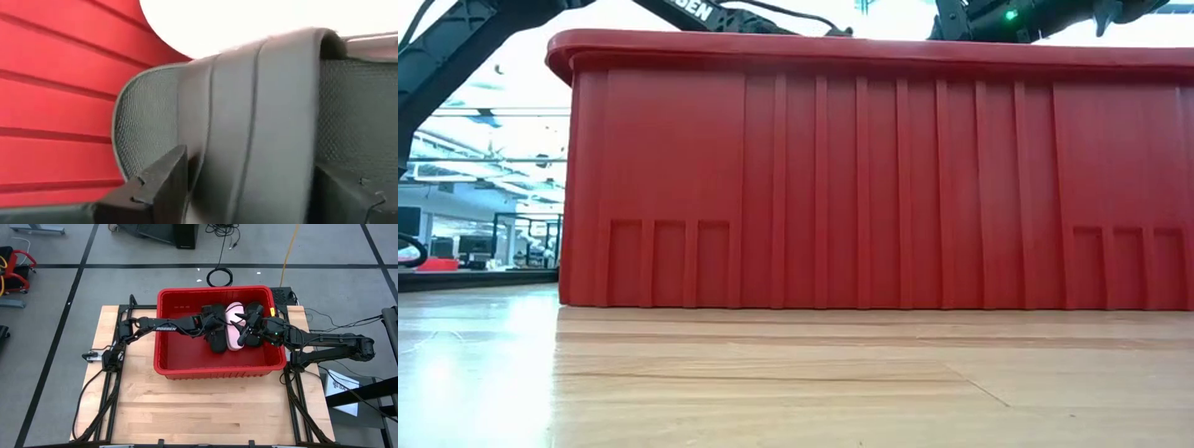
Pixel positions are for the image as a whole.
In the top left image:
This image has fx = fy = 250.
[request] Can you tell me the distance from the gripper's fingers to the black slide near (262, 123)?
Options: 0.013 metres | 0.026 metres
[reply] 0.026 metres
